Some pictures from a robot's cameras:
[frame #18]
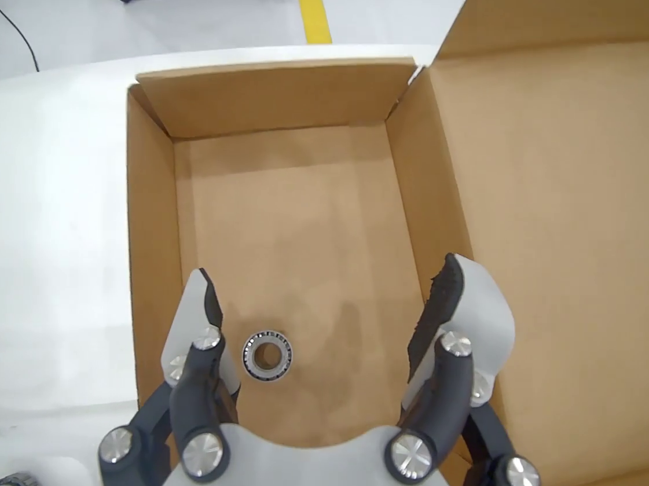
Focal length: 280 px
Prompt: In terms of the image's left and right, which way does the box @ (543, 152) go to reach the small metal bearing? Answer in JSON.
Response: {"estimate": "left"}

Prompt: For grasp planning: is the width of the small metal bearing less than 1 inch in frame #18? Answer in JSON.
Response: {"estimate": false}

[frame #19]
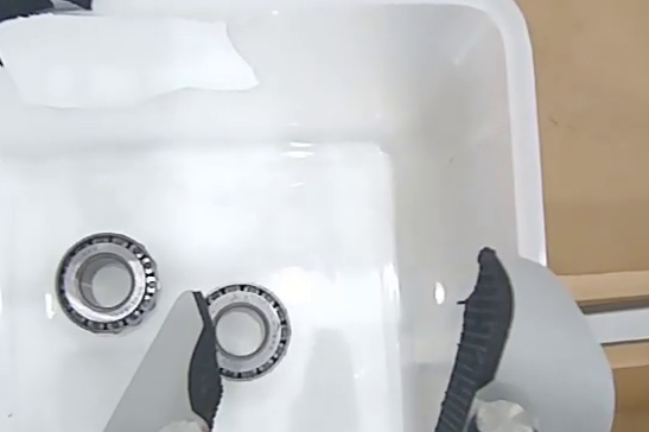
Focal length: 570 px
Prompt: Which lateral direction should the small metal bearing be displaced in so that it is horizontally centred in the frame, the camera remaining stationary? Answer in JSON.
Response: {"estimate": "right"}

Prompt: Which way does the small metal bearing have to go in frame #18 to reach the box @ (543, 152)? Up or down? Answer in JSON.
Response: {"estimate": "up"}

